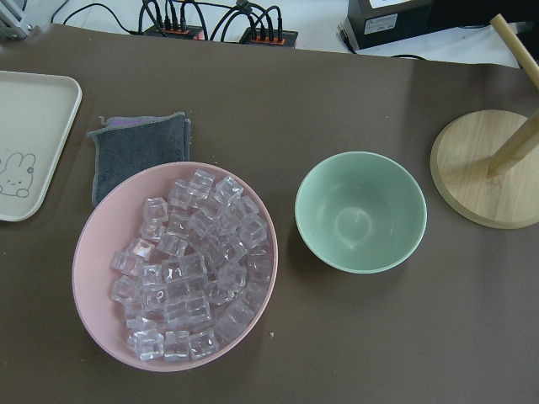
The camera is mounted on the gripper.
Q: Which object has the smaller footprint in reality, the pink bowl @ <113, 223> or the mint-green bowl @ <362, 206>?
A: The mint-green bowl.
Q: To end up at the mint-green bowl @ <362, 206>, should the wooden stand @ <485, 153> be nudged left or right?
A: Left.
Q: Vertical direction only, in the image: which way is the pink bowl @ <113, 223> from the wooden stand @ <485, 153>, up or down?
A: Down.
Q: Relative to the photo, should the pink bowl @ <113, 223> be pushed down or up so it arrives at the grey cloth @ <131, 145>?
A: Up.
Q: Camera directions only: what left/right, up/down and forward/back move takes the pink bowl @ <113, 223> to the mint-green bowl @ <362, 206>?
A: Right 27.3 centimeters, up 1.7 centimeters, forward 3.9 centimeters.
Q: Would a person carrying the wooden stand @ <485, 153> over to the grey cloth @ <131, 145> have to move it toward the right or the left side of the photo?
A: Left.
